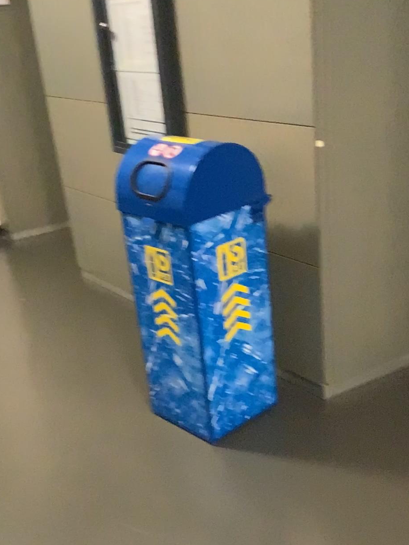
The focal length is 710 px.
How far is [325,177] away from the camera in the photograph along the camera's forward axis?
2469mm

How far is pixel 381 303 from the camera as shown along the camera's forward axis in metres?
2.79

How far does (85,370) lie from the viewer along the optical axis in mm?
3260

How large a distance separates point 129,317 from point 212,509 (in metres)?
1.69

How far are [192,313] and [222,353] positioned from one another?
7.4 inches

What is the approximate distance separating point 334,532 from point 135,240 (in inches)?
47.3

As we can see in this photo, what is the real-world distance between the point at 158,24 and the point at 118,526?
78.0 inches

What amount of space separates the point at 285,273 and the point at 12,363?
1.44 meters

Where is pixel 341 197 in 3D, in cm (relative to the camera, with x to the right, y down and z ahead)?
(49, -27, 253)

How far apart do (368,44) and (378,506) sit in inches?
60.1

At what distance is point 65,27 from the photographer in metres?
3.66

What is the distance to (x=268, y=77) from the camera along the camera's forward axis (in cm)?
254

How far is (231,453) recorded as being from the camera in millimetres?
2545

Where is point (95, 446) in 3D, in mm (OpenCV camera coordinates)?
(-413, 660, 2666)

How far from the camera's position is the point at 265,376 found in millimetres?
2681

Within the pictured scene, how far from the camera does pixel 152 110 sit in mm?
3240

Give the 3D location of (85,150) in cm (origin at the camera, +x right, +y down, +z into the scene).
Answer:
(-65, -67, 393)

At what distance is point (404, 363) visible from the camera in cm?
295
